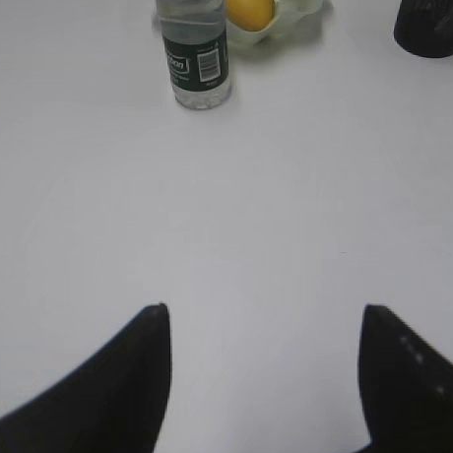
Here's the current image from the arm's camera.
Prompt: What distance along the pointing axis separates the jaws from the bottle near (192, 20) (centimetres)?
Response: 32

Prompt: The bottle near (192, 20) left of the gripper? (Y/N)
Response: Y

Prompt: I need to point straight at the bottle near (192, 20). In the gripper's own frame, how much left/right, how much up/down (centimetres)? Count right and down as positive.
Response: [-6, -8]

